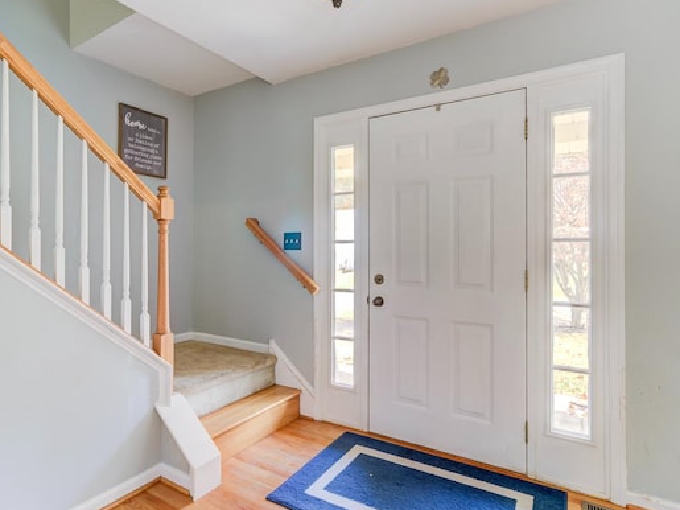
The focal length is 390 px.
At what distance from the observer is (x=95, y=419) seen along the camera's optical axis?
1732 millimetres

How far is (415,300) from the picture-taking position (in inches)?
92.0

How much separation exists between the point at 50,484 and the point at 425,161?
2.38 m

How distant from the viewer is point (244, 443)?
90.5 inches

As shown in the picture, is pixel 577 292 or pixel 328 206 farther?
pixel 328 206

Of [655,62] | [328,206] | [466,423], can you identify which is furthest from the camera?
[328,206]

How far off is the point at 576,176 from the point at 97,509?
108 inches

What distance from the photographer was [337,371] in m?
2.65

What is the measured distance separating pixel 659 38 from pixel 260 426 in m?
2.87

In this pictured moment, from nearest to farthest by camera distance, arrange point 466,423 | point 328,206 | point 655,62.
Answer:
point 655,62
point 466,423
point 328,206

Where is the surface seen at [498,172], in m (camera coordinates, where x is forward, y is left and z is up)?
(2.09, -0.84, 0.44)

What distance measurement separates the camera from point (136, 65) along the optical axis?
274cm

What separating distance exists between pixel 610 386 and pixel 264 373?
203cm

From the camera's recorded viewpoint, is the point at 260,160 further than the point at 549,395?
Yes

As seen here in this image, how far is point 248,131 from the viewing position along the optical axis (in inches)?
118

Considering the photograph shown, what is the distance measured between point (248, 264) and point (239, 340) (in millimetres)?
609

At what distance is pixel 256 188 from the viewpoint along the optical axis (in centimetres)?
296

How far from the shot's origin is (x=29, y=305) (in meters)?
1.51

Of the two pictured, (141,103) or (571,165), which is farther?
(141,103)

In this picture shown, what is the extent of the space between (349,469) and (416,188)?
161 centimetres

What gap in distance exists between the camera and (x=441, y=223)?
2.24 meters

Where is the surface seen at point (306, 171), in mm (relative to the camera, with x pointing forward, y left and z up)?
(2701, 235, 588)

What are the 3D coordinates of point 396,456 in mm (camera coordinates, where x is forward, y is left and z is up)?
(2228, -319, -1144)
